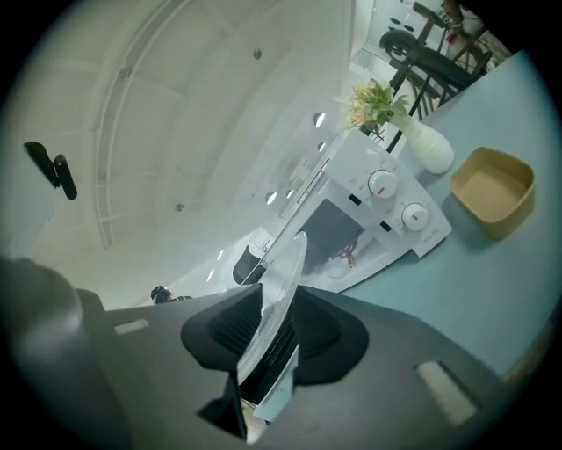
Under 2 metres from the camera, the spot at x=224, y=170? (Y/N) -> N
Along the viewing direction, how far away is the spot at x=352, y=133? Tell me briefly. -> The spot at x=352, y=133 sits about 0.15 metres away.
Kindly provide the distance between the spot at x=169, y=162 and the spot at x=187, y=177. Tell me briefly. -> Just about 0.59 metres.
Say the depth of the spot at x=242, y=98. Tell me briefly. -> 2.31 metres or so.
